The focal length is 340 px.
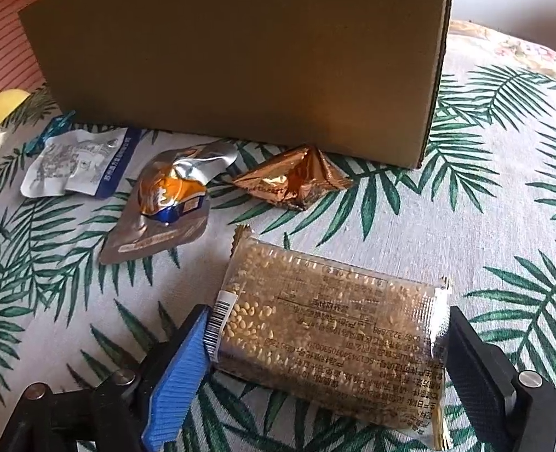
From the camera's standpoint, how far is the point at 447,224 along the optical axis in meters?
0.142

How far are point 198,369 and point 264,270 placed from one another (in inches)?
1.57

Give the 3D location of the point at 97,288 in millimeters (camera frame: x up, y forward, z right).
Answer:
(-30, 148, -90)

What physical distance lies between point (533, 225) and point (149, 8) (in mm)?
224

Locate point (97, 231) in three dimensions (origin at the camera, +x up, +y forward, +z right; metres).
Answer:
(-0.003, 0.171, -0.102)

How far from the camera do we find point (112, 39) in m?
0.163

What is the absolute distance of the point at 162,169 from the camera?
16.4 cm

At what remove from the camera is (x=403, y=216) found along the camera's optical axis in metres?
0.148

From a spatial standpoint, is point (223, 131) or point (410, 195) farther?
point (223, 131)

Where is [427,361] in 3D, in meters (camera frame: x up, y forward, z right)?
(-0.042, 0.089, 0.044)

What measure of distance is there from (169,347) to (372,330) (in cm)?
6.0

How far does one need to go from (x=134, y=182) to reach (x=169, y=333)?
0.102 m

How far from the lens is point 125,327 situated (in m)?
0.133

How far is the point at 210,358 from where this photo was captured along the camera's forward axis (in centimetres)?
10.7

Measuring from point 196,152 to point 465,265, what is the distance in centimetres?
14.6

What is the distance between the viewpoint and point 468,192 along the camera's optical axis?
15.1 centimetres

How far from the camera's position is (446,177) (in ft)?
0.520

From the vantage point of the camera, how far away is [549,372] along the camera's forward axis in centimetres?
9.0

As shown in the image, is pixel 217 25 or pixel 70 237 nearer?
pixel 217 25

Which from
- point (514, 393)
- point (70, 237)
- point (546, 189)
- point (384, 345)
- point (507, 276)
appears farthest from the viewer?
point (70, 237)

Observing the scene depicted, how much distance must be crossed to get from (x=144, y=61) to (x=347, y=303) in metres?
0.171

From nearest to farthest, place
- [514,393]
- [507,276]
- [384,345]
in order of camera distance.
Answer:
[514,393]
[384,345]
[507,276]

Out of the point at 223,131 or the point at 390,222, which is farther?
the point at 223,131
